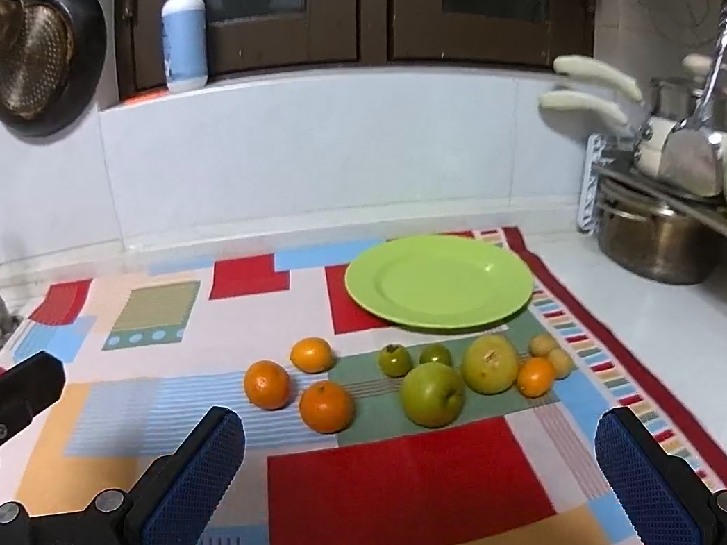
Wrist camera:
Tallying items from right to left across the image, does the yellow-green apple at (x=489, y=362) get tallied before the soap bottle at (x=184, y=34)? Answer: yes
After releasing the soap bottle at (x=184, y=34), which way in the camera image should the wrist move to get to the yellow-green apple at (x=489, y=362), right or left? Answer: right
